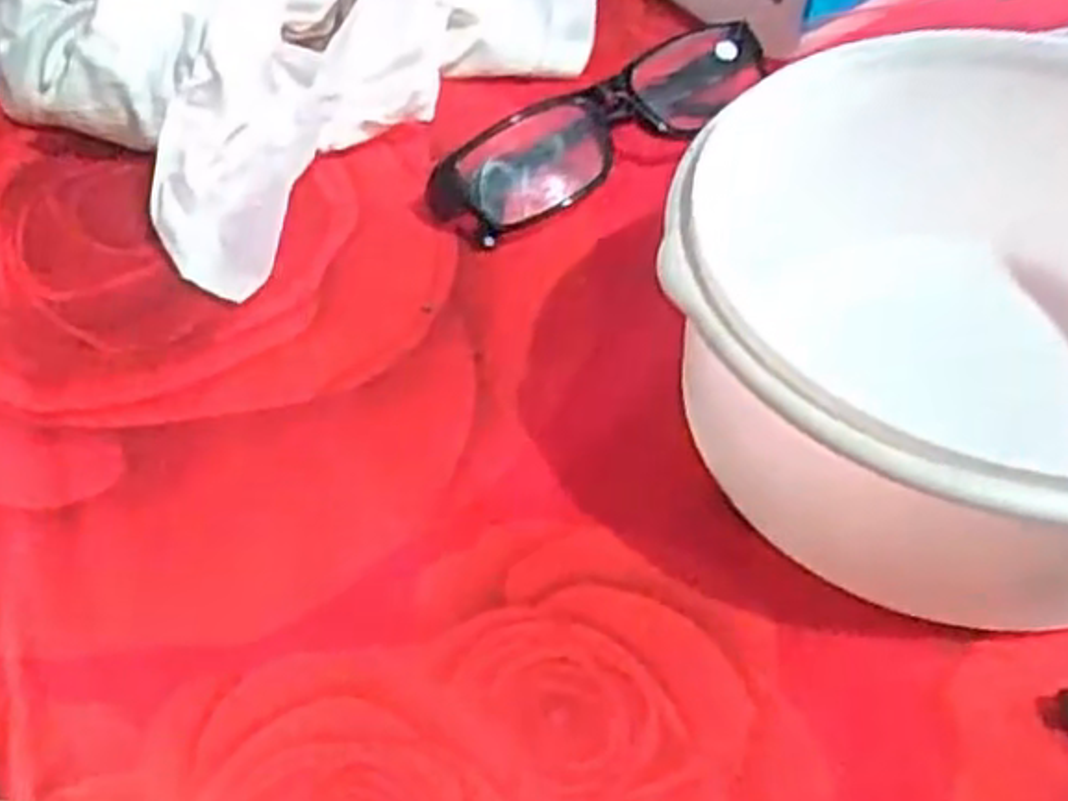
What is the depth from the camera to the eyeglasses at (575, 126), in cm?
42.3
